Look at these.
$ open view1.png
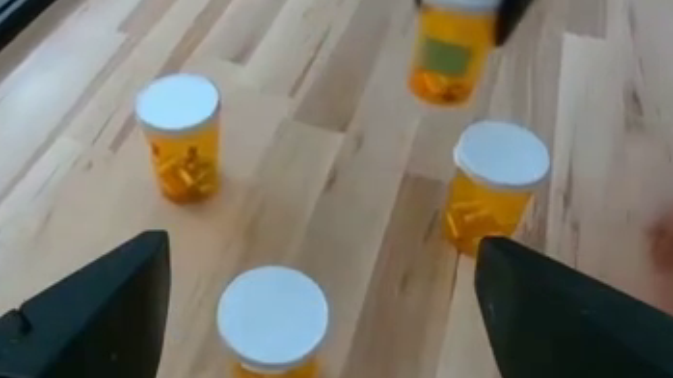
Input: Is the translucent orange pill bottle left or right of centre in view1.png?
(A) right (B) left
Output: B
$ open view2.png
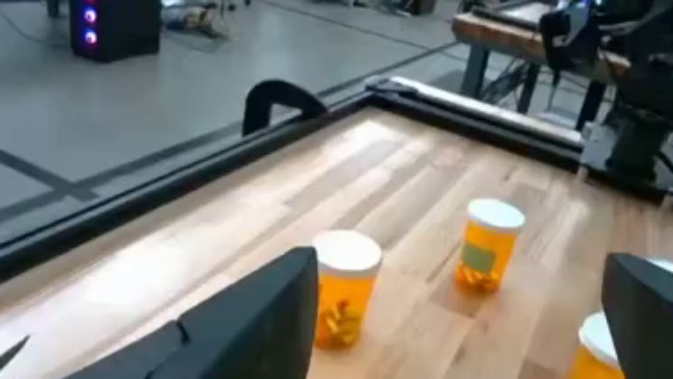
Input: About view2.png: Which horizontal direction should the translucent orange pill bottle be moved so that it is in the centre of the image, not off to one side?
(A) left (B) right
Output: A
